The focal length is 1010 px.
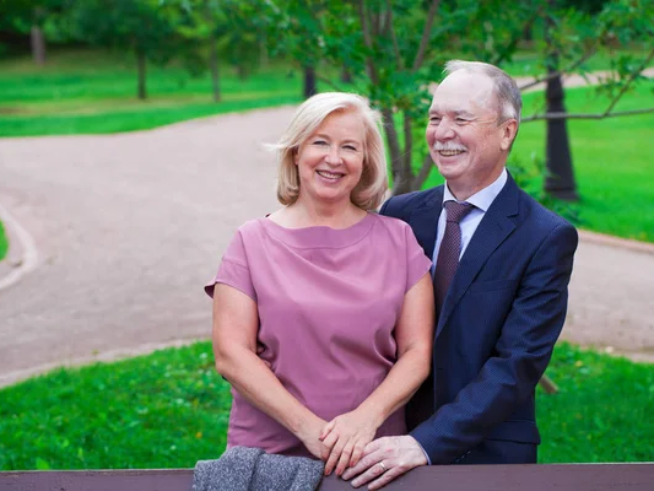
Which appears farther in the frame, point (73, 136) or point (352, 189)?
point (73, 136)

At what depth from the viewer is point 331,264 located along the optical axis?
9.52 ft

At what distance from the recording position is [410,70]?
631 centimetres

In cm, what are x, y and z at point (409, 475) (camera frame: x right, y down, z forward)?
(20, 57, 249)

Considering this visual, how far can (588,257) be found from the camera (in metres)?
11.4

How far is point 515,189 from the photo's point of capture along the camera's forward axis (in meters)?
3.10

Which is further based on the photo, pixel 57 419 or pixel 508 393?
pixel 57 419

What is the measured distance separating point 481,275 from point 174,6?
32.7m

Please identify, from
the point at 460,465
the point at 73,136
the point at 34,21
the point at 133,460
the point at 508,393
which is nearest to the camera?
the point at 460,465

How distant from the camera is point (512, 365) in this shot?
9.26 feet

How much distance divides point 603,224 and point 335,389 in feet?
35.3

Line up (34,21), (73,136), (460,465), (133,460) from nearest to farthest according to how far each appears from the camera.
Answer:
1. (460,465)
2. (133,460)
3. (73,136)
4. (34,21)

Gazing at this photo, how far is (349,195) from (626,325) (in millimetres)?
6182

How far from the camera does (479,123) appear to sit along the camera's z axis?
2.94 metres

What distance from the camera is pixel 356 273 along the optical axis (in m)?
2.89

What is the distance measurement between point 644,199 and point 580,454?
32.8 feet

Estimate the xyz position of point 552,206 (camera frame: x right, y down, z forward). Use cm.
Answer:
(140, -24, 622)

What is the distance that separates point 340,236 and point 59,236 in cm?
1067

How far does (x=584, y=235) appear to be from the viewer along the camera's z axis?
12452 millimetres

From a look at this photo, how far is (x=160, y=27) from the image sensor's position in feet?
128

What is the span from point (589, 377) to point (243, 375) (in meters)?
4.90

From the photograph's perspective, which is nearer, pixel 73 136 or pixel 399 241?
pixel 399 241

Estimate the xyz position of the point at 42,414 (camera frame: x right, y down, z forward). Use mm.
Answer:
(-1795, 1064, 6371)
